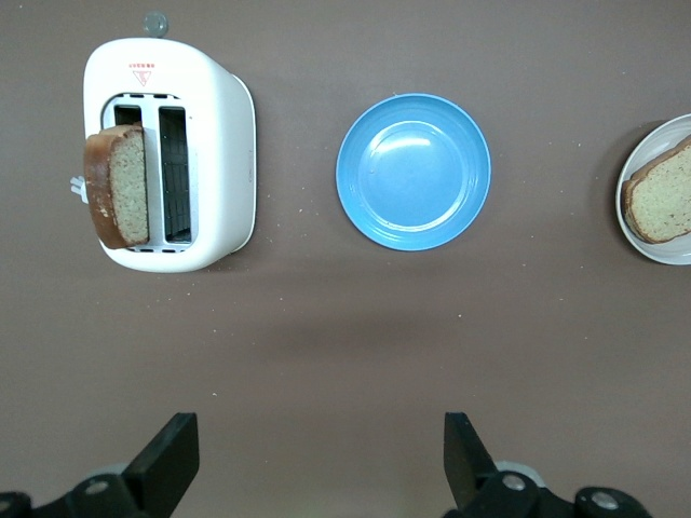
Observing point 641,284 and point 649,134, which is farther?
point 641,284

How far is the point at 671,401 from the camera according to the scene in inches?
24.86

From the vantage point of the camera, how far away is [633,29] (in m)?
0.52

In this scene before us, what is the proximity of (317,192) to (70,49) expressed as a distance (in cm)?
35.6

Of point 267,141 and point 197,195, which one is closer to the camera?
point 197,195

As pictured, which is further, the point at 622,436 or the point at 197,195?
the point at 622,436

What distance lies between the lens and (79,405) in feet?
2.04

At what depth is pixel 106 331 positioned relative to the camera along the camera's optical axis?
59.8cm

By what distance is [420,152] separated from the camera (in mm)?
544

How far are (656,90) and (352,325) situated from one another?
1.664 feet

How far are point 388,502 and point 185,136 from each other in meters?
0.61

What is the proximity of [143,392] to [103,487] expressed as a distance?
1.926 ft

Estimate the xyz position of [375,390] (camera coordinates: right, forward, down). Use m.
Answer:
(0.039, 0.622, 0.188)

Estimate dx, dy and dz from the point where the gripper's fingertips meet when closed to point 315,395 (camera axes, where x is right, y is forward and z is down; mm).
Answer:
(-39, 458, 134)

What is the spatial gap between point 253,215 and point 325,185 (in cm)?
10.3

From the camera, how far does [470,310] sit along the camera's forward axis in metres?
0.60

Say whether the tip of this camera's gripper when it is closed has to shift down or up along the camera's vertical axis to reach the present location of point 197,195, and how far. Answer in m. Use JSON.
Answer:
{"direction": "up", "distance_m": 0.127}

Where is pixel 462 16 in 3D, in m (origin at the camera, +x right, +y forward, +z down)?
(0.142, 0.518, -0.309)

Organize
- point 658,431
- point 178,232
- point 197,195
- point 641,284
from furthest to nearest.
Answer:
point 658,431 → point 641,284 → point 178,232 → point 197,195

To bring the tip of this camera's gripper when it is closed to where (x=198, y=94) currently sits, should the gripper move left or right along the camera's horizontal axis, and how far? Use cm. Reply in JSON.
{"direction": "left", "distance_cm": 12.9}

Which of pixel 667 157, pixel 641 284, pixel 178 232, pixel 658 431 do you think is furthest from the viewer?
pixel 658 431

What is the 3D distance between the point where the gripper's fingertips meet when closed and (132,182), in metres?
0.31

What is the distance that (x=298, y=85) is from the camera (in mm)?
533

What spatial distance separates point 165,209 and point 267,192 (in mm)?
167

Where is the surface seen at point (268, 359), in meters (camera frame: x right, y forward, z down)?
(-0.118, 0.610, 0.140)

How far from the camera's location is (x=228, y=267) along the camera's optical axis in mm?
581

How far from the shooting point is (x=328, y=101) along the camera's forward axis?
0.54m
